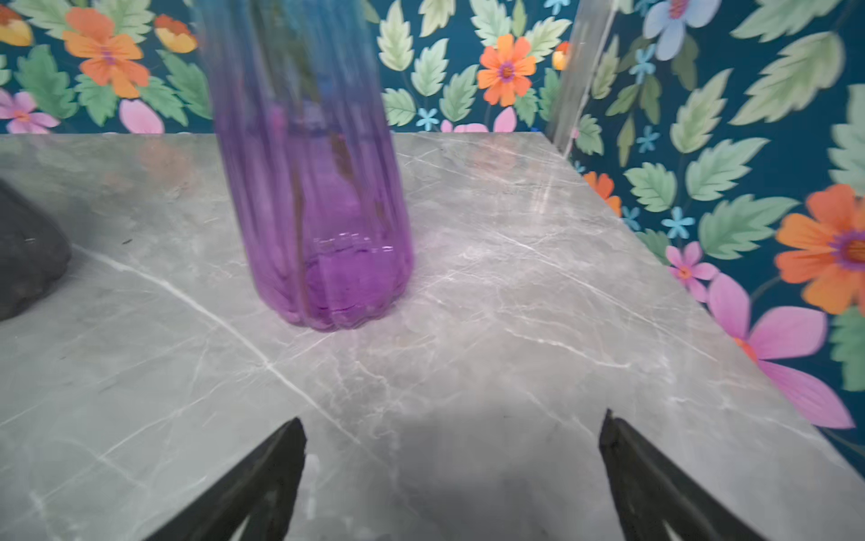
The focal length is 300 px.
Prompt: how much further does the gripper need to advance to be level with the vase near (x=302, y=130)
A: 8.7cm
B: 4.7cm
Response: A

Prompt: left/right + up/down from the gripper axis to the vase
A: right 6.8cm, then down 7.7cm
B: left 6.8cm, then up 7.7cm
C: left 6.8cm, then down 7.7cm
D: right 6.8cm, then up 7.7cm
Response: B

